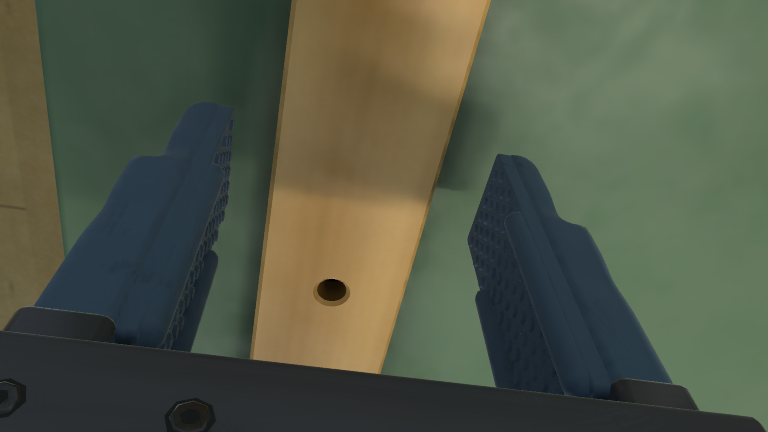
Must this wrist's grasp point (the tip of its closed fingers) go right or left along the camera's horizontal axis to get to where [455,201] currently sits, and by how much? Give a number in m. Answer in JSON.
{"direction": "right", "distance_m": 0.029}

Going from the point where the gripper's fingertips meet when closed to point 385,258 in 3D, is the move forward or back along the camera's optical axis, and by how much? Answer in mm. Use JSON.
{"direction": "forward", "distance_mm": 28}

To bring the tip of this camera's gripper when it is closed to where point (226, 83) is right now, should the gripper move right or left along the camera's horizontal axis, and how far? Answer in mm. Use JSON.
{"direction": "left", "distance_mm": 36}

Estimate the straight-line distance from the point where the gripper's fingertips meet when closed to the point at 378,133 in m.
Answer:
0.014

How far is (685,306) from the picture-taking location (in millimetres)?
213

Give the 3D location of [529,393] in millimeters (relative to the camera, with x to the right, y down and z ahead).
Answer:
(17, 21, 71)

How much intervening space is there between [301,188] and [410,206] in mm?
31

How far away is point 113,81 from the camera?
159 mm

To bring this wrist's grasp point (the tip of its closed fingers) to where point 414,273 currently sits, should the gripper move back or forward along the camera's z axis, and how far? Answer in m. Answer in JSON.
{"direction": "forward", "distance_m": 0.047}

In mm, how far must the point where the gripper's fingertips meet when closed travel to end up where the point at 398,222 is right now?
26

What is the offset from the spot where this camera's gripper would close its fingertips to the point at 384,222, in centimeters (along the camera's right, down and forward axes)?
(0.6, 1.2, 2.0)

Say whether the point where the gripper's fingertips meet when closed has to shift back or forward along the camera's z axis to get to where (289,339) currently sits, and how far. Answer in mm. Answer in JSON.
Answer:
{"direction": "forward", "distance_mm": 46}

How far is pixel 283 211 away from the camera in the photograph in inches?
6.70

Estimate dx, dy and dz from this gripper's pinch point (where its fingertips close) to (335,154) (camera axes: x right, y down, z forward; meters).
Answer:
(-0.007, -0.007, 0.007)

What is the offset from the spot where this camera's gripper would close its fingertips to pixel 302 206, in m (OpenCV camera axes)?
(-0.017, 0.007, 0.016)

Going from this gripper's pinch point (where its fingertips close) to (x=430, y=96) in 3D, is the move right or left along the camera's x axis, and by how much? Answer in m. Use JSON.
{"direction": "right", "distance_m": 0.018}

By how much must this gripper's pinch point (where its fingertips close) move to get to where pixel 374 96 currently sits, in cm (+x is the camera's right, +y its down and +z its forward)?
(0.4, -2.1, -0.1)

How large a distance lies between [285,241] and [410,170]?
0.143ft

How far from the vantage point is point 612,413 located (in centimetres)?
7.1

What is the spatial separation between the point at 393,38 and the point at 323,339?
0.340ft
